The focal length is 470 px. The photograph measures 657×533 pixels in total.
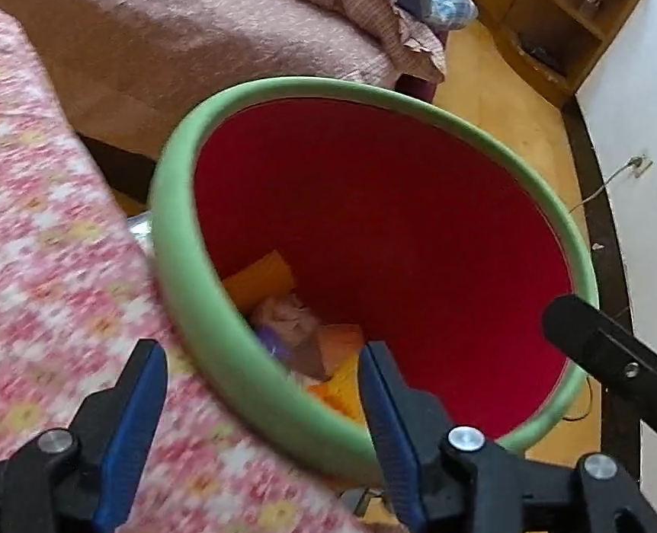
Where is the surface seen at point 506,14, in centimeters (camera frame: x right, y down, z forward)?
(102.4, -134.8, 217.6)

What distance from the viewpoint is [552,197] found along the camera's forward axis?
27.9 cm

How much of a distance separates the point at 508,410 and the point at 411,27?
1.738 ft

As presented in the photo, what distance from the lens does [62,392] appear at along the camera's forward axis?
14.2 centimetres

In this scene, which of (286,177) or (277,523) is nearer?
(277,523)

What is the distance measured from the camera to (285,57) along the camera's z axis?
1.797 feet

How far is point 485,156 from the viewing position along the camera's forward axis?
30.4 centimetres

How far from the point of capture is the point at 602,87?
1695 mm

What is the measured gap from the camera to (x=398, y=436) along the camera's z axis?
0.088 metres

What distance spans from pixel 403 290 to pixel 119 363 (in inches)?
10.76

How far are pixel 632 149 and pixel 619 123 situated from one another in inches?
7.27

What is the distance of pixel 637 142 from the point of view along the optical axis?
1351 millimetres

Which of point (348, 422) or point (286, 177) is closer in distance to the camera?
point (348, 422)

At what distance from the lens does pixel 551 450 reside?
930 mm

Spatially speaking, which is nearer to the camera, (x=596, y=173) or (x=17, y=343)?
(x=17, y=343)

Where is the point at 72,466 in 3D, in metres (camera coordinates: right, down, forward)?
(-0.044, 0.037, 0.069)

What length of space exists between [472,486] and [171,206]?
5.70 inches

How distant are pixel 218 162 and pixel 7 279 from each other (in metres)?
0.128

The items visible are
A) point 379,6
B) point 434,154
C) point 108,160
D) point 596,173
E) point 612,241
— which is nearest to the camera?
point 434,154

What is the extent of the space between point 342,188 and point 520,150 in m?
1.493

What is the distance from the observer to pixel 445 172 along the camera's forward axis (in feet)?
1.061

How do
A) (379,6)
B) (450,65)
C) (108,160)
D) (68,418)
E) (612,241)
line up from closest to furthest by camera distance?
(68,418), (379,6), (108,160), (612,241), (450,65)

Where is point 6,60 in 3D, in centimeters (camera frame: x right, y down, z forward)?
(-19.8, -12.7, 22.0)
